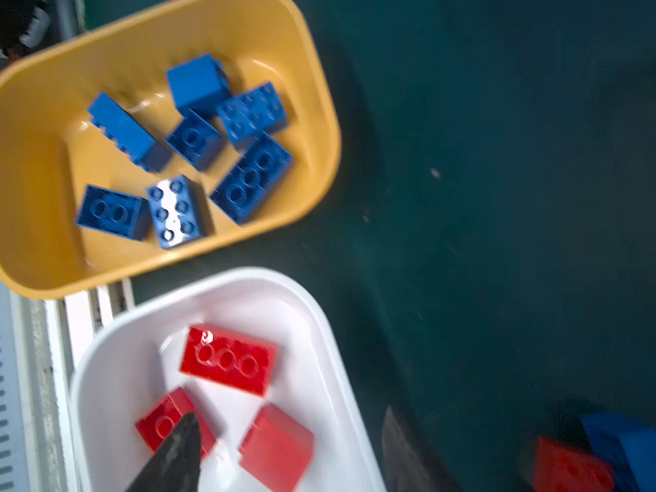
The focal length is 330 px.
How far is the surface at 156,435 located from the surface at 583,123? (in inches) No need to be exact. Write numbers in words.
fifteen inches
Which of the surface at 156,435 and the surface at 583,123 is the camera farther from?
the surface at 583,123
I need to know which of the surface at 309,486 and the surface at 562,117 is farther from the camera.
the surface at 562,117
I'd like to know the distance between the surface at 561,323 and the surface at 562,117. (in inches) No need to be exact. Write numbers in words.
six inches
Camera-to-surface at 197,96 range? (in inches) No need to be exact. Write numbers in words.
nine inches
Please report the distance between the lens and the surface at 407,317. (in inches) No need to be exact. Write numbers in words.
ten inches
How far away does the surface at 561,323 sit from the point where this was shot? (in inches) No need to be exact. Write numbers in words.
ten inches
